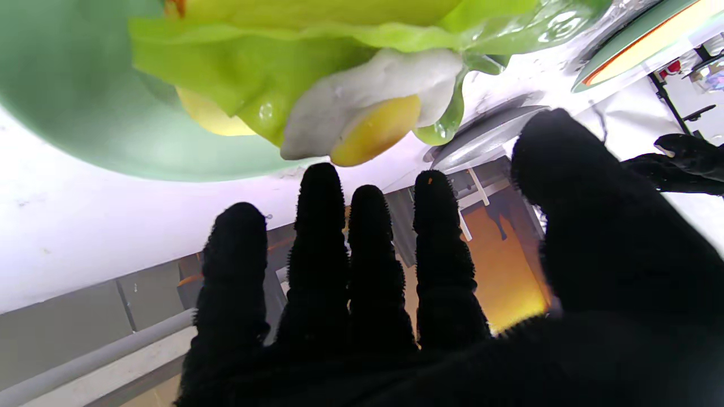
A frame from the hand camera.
What's the distance from my viewpoint to the spot at pixel x=647, y=135? A rough figure will do. Answer: 1.46 m
Relative to the camera, is the spot at pixel x=70, y=40 nearer than the spot at pixel x=108, y=172? Answer: yes
Has the spot at pixel x=93, y=323 got more than 0.5 m of space between it and the camera? Answer: no
Of the two, the spot at pixel x=79, y=265 and the spot at pixel x=56, y=65, which is closest to the camera? Answer: the spot at pixel x=56, y=65
Would you say the spot at pixel x=176, y=35 sits under 0.03 m away from the camera? Answer: no
Now find how far the spot at pixel x=176, y=35 is from the spot at pixel x=56, y=65. A rough figure will do. Answer: 0.03 m
Checking: how far is the spot at pixel x=70, y=40 from the spot at pixel x=108, y=172? A rough figure will do. Answer: 0.10 m
How far is the spot at pixel x=79, y=265 located from the spot at pixel x=647, y=135? A rough figure will do. Answer: 2.03 m
